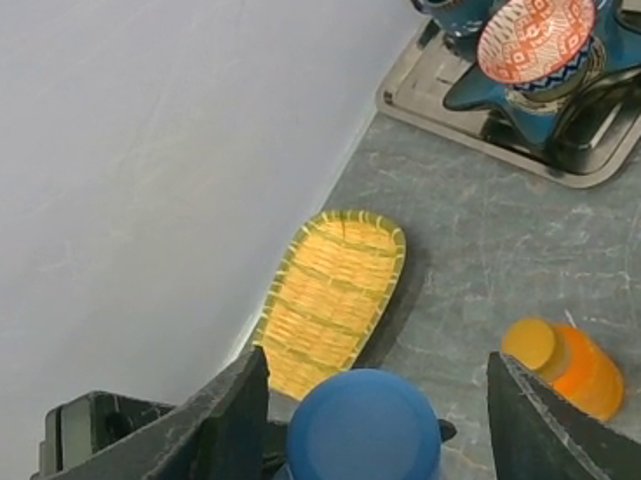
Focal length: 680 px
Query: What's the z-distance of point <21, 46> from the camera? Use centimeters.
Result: 65.5
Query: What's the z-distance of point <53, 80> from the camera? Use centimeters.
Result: 67.9
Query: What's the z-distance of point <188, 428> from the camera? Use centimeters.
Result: 10.1
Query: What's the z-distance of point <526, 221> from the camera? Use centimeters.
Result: 62.9
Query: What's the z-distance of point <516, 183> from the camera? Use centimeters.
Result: 65.7
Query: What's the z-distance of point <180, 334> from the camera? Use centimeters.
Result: 83.6
